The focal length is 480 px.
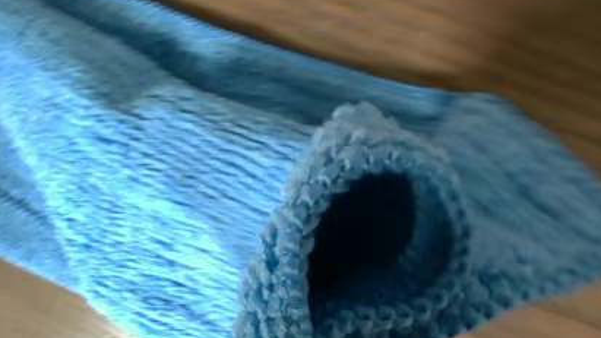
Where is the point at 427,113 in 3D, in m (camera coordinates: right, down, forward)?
(0.039, -0.017, 0.149)

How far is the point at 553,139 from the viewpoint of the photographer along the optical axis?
0.477 feet

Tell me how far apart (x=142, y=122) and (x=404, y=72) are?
0.085 metres

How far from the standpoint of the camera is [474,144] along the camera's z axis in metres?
0.142

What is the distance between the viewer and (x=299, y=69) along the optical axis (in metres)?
0.158

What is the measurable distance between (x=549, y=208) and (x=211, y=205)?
0.102 meters

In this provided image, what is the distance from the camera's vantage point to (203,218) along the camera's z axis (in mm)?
154

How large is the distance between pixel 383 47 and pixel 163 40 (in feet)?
0.248

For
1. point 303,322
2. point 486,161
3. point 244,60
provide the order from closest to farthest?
1. point 303,322
2. point 486,161
3. point 244,60

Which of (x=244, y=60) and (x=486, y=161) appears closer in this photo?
(x=486, y=161)

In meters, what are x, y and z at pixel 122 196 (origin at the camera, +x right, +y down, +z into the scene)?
(-0.061, 0.010, 0.159)

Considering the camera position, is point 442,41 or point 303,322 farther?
point 442,41

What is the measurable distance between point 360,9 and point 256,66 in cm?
3.8

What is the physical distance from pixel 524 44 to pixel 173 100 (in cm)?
10.9

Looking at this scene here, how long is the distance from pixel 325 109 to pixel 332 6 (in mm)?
33

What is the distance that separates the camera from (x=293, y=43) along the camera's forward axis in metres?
0.159

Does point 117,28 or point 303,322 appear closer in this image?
point 303,322

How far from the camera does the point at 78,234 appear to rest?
16.8 cm

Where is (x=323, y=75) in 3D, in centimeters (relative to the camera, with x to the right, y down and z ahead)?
(0.7, -3.0, 15.6)

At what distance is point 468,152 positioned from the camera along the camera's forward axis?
141 mm

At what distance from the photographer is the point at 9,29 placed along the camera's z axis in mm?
163

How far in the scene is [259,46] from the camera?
0.526 ft

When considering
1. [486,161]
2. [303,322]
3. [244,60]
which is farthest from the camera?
[244,60]
